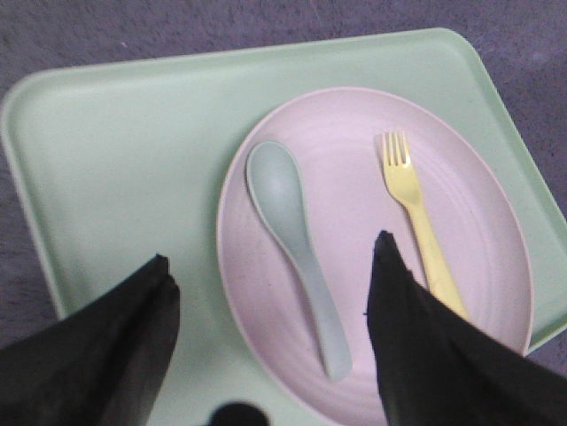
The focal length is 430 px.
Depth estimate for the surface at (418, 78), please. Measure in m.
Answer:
0.377m
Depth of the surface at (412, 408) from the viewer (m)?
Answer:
0.089m
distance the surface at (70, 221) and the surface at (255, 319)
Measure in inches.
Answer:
4.5in
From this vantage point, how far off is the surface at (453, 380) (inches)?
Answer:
3.0in
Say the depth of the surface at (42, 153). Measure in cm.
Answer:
24.5cm
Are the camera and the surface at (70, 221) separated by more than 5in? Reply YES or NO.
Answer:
YES
